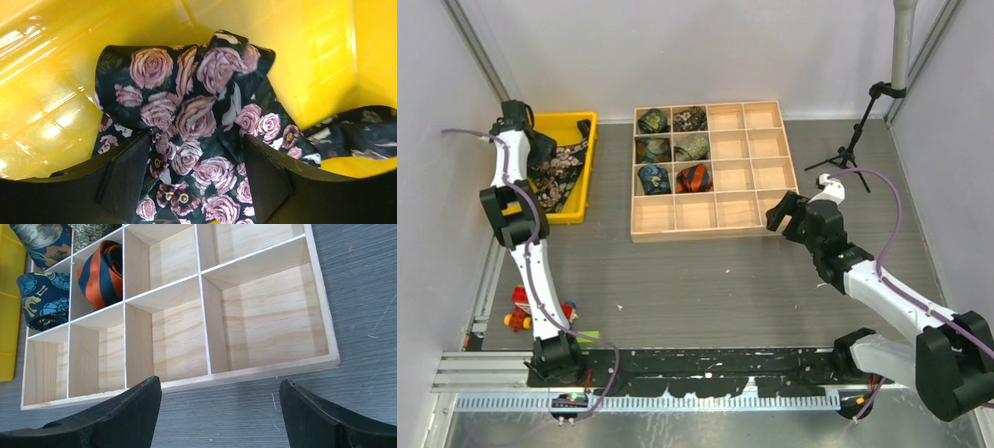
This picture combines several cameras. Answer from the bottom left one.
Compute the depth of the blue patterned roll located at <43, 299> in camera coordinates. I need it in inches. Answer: About 13.0 in from the camera.
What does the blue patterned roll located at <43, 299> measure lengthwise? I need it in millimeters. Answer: 86 mm.
